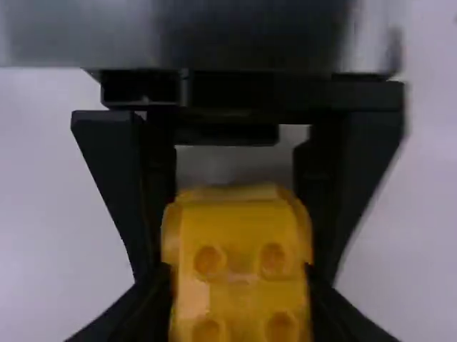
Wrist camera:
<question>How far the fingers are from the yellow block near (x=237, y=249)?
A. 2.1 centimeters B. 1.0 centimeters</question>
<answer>A. 2.1 centimeters</answer>
